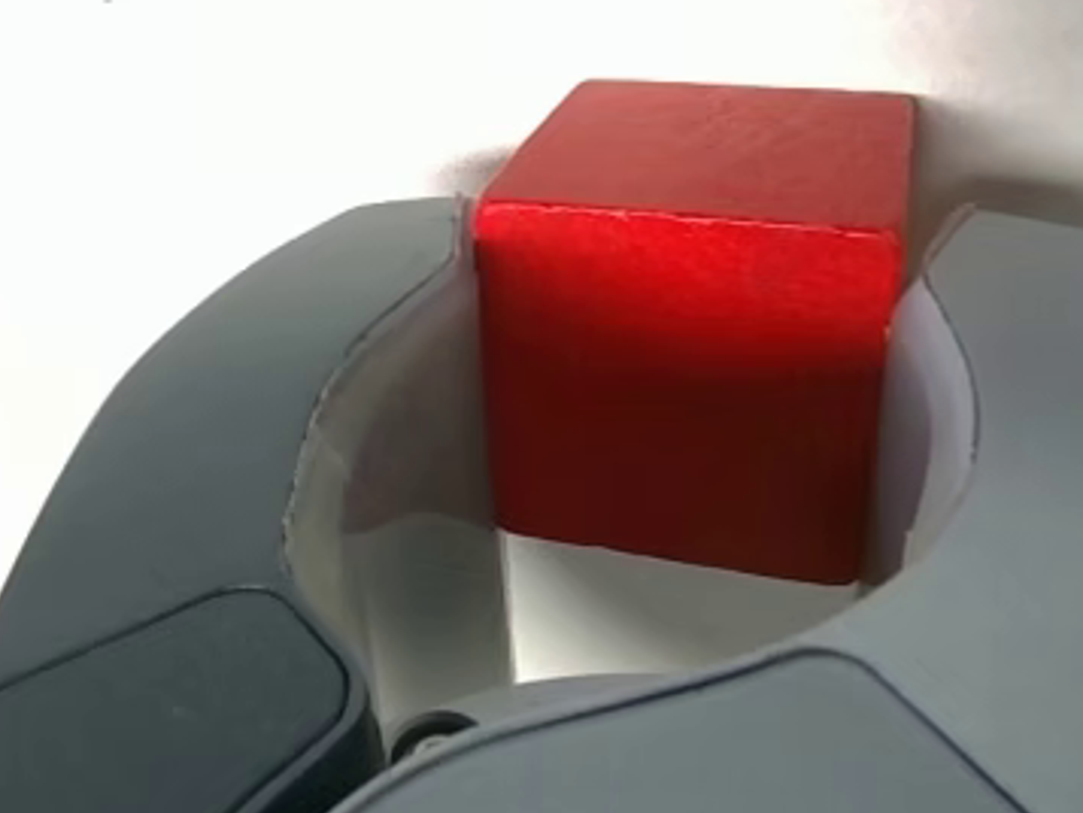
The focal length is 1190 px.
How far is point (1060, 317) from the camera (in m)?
0.091
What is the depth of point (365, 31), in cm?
15.2
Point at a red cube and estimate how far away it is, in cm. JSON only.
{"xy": [693, 362], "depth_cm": 11.1}
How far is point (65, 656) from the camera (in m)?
0.074
